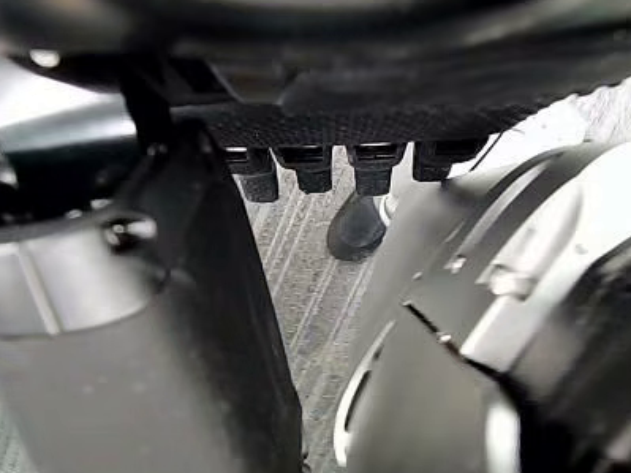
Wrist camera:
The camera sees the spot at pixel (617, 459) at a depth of 7 cm.
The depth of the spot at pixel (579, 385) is 8 cm.
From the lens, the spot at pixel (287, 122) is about 8 cm away.
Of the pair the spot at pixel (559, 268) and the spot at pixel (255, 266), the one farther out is the spot at pixel (559, 268).
